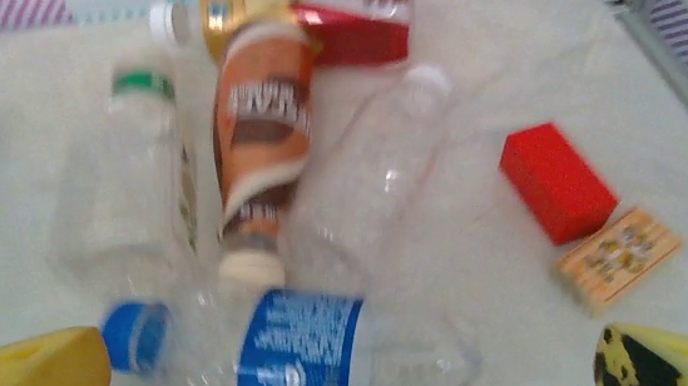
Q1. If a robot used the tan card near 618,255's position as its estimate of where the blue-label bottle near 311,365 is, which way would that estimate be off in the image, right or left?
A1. right

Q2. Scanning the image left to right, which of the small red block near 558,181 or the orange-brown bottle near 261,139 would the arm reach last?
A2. the small red block

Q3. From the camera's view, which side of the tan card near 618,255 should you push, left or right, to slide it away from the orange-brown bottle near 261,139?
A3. left

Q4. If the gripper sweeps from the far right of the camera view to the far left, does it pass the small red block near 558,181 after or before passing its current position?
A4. before

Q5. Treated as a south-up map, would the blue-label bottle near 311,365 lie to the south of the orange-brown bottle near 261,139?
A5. no

